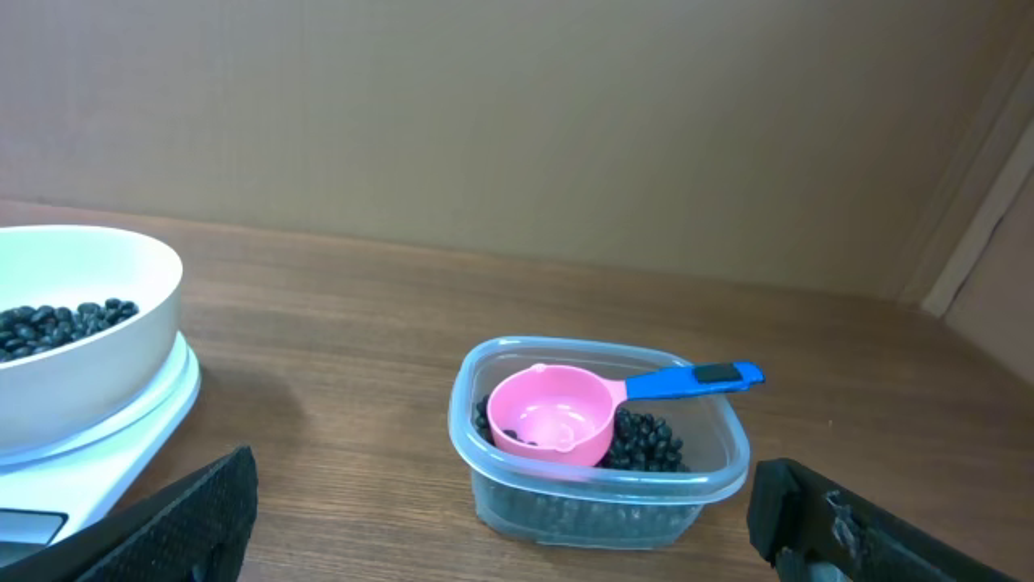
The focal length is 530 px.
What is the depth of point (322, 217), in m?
0.618
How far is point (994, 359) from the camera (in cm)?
55.3
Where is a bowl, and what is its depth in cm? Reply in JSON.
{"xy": [70, 265], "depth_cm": 34.4}
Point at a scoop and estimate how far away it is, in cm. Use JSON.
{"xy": [554, 403], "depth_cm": 32.3}
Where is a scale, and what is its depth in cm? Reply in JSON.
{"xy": [67, 479], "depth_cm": 26.3}
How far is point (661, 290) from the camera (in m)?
0.601
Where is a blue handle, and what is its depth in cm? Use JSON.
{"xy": [695, 380], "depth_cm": 30.2}
